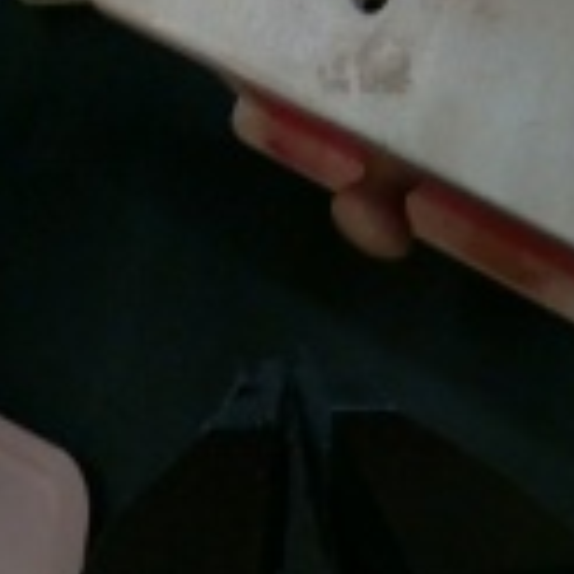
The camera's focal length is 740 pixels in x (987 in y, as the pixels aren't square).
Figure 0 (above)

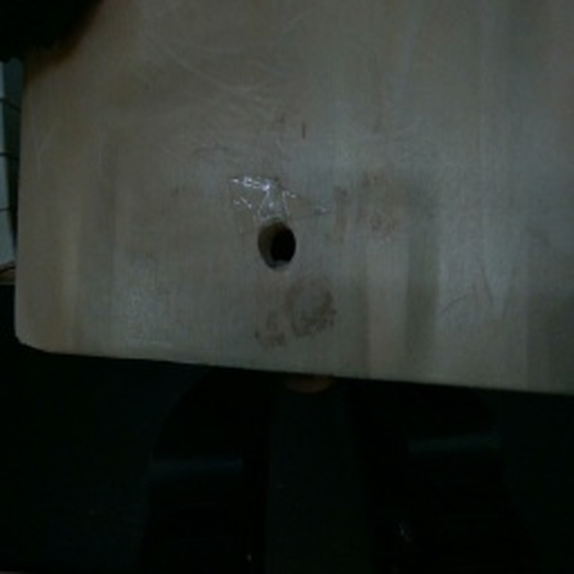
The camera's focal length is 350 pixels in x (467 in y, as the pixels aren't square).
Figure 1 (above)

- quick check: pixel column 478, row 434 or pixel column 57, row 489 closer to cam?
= pixel column 478, row 434
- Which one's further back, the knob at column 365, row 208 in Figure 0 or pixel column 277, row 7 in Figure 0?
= knob at column 365, row 208 in Figure 0
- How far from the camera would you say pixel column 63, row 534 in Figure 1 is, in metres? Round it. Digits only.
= 0.19
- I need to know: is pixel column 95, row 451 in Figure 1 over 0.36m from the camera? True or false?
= False.
